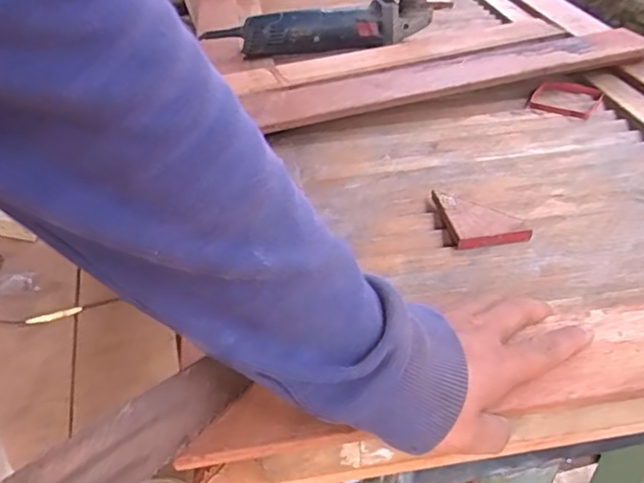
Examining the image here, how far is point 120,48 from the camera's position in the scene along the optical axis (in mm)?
196

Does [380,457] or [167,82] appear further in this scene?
[380,457]

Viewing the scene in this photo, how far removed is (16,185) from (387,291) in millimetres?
182

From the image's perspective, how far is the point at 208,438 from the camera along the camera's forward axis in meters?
0.332

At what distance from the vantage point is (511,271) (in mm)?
456

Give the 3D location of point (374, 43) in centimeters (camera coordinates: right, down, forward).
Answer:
(7.1, -27.0, 77.8)

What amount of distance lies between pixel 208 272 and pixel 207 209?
29mm

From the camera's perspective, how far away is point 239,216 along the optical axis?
0.241 meters

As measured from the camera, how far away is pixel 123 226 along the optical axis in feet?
0.752

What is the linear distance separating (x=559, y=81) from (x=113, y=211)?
0.614 m

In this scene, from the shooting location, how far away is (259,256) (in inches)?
9.73

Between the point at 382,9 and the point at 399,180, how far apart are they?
0.325 m

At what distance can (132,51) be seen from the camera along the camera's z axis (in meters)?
0.198

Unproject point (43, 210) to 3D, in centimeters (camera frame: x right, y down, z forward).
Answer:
(-11.1, -1.2, 22.7)

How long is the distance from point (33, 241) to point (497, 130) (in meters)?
1.111

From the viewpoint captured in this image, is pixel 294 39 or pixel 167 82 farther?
pixel 294 39

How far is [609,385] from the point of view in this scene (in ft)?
1.120

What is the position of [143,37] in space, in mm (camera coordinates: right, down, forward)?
(-63, -72, 200)

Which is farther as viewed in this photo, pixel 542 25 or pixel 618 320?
pixel 542 25

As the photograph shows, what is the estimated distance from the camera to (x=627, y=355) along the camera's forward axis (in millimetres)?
359

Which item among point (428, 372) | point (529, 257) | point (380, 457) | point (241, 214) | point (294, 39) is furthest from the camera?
point (294, 39)

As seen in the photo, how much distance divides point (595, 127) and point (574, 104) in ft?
0.166

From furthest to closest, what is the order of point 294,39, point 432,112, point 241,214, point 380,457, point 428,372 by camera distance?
1. point 294,39
2. point 432,112
3. point 380,457
4. point 428,372
5. point 241,214
